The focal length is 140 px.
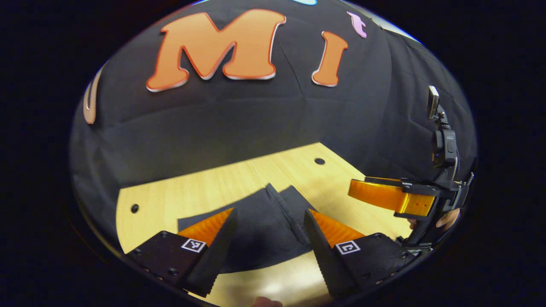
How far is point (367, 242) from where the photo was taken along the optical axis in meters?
0.056

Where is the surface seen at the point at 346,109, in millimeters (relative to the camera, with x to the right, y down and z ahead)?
(377, -272, 591)

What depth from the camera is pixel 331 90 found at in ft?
1.523

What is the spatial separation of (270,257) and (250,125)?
43.4cm

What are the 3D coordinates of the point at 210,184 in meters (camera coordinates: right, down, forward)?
(-0.213, 0.111, 0.428)

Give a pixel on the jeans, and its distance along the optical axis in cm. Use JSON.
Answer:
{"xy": [260, 230], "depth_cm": 30.3}

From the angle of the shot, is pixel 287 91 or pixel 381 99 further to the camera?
pixel 381 99

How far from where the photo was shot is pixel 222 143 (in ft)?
1.444

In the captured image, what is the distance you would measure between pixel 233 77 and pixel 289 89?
18.6cm

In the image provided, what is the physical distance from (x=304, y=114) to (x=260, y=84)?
23.8 cm

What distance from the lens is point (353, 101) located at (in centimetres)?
55.6

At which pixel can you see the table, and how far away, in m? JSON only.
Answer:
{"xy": [204, 187], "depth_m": 0.415}

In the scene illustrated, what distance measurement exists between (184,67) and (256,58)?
189 millimetres

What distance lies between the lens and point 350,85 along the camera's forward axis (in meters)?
0.476

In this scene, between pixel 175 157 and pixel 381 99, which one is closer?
pixel 175 157

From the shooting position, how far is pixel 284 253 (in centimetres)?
24.8

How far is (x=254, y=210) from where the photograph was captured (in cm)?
35.8

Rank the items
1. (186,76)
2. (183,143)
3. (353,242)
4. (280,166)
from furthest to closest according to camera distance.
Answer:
(280,166) → (183,143) → (186,76) → (353,242)

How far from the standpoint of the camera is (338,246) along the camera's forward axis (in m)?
0.063
